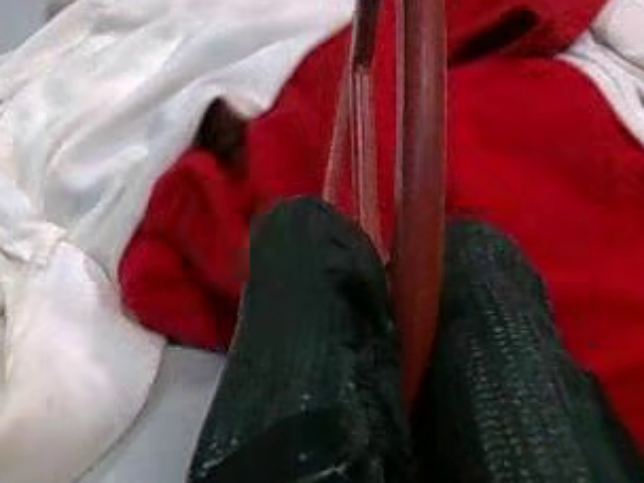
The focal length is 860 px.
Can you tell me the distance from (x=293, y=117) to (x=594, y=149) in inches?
4.08

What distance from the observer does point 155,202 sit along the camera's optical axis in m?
0.283

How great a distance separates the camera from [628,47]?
0.324 m

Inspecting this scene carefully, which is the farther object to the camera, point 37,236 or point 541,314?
point 37,236

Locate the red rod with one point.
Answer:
(422, 75)

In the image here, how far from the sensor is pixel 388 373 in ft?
0.210

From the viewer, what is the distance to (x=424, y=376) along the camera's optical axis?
2.71 inches

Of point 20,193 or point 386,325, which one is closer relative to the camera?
point 386,325

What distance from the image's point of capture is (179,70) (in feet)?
1.094

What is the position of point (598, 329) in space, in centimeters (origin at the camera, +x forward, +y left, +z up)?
(24.1, -7.7, -2.4)

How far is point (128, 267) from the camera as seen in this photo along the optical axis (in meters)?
0.280

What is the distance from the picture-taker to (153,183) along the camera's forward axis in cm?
28.6

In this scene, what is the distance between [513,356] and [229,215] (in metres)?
0.208

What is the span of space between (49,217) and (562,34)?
0.206 meters

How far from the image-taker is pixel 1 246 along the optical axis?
29.8 cm

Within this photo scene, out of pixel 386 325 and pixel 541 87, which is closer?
pixel 386 325

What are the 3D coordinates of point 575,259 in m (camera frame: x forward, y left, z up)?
(0.262, -0.077, -0.005)

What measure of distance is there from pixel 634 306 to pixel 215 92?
16.2 centimetres
